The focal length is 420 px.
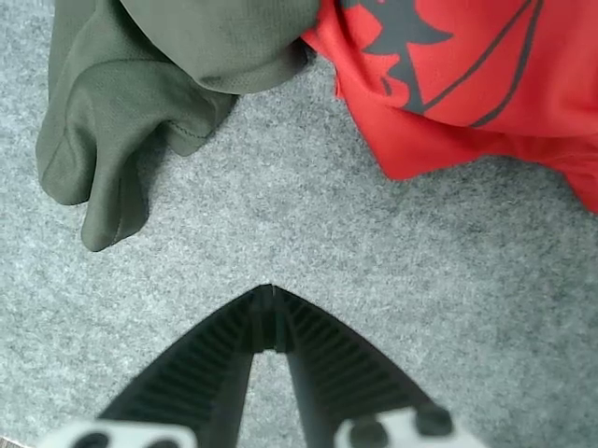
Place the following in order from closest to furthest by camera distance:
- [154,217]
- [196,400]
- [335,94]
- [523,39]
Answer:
[196,400]
[523,39]
[335,94]
[154,217]

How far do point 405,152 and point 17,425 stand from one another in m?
0.278

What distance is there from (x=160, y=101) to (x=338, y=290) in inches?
5.13

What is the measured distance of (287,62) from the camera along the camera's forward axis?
0.580 feet

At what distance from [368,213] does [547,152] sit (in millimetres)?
86

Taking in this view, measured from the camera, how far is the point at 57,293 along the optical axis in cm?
23.9

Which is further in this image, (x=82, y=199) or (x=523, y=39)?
(x=82, y=199)

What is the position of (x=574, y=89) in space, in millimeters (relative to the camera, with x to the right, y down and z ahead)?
(102, -50, 156)

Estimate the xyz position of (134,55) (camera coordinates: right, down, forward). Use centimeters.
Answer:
(-6.9, -7.2, 18.0)

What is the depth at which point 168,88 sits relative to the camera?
181 mm

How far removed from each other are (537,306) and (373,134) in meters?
0.133

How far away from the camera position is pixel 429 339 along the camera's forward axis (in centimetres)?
23.4

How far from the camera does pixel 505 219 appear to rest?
0.723 ft

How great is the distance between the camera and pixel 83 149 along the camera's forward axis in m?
0.197

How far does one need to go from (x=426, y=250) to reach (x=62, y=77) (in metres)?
0.195

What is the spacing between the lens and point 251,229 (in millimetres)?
227

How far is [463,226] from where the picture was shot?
8.73 inches

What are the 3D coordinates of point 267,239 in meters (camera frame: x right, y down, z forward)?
(-0.016, 0.008, 0.228)

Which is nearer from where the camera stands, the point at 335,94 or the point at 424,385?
the point at 335,94

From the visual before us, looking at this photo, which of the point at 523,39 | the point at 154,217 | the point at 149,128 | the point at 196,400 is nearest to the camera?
the point at 196,400

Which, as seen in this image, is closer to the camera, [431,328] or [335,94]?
[335,94]

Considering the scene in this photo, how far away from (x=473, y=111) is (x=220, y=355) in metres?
0.136

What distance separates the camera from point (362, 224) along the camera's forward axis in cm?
22.3
